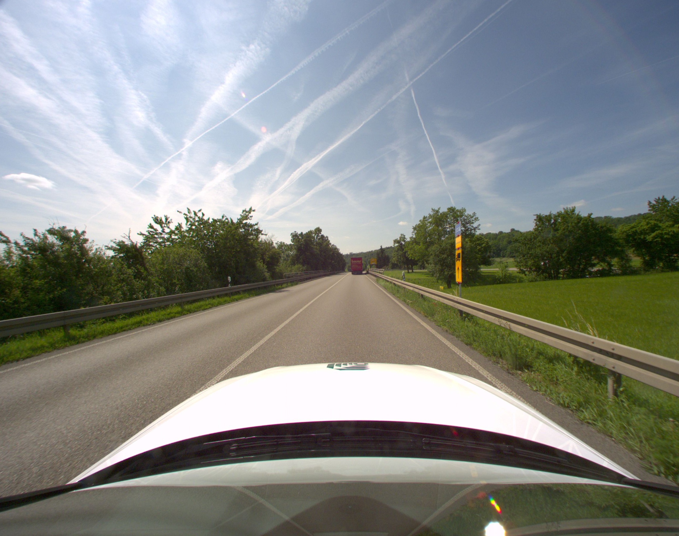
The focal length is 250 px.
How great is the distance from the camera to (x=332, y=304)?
10.9 m

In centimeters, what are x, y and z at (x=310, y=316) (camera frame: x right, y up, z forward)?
(-109, -158, 808)

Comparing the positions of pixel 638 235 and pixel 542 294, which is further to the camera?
pixel 638 235

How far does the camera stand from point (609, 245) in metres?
32.3

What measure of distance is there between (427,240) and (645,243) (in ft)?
107

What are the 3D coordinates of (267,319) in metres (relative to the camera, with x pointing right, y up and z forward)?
(-2.40, -1.62, 7.90)

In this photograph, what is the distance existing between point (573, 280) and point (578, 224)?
9345 mm

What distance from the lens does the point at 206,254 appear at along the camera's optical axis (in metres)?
18.2

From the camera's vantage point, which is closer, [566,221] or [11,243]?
[11,243]

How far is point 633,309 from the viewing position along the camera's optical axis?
13.3 meters

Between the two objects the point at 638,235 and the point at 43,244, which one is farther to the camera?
the point at 638,235

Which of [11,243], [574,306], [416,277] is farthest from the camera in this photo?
[416,277]

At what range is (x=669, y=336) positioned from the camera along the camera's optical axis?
8.64 m

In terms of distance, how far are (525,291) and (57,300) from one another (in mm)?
30120

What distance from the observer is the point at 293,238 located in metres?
59.9

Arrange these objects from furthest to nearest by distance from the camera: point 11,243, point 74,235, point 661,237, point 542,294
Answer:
point 661,237 > point 542,294 > point 74,235 > point 11,243

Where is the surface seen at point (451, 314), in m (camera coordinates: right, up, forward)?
(3.04, -1.35, 7.18)

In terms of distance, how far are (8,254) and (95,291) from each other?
2.42 metres

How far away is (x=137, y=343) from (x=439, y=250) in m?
34.1

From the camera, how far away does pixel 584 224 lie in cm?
3183

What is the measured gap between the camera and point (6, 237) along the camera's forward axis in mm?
7960

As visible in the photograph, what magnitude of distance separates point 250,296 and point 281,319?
873 centimetres

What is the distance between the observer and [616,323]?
34.6ft
